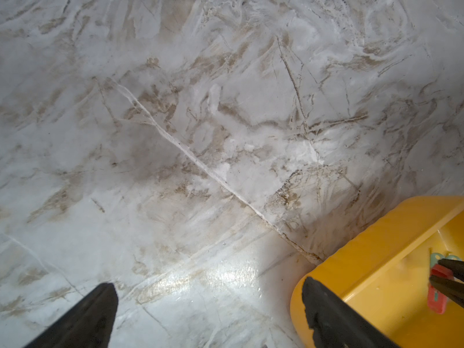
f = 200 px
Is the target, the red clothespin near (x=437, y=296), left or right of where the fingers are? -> right
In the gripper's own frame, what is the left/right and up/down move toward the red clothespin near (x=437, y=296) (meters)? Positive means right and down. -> 0.230, 0.099
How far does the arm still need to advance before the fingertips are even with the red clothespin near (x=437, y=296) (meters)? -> 0.064
